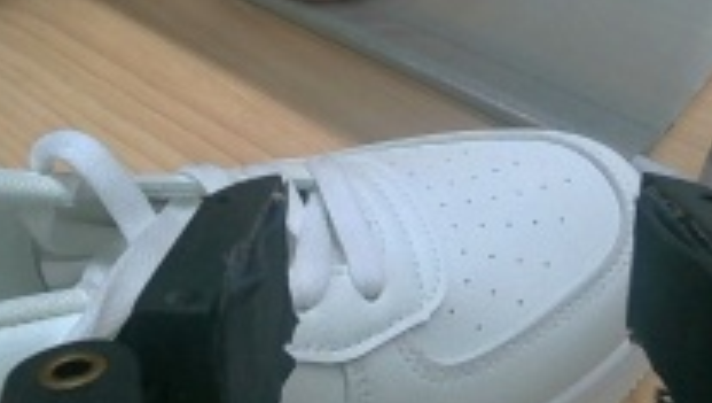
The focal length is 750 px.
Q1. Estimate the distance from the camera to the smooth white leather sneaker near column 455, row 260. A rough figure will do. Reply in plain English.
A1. The photo places the smooth white leather sneaker near column 455, row 260 at a depth of 0.18m.

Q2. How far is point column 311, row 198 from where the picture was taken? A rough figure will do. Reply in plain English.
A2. The range from the camera to point column 311, row 198 is 0.18m.

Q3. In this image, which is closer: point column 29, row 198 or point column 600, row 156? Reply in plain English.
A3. Out of point column 29, row 198 and point column 600, row 156, closest to the camera is point column 29, row 198.

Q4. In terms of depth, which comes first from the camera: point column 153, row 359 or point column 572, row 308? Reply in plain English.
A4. In this photo, of point column 153, row 359 and point column 572, row 308, the one closer to the camera is point column 153, row 359.

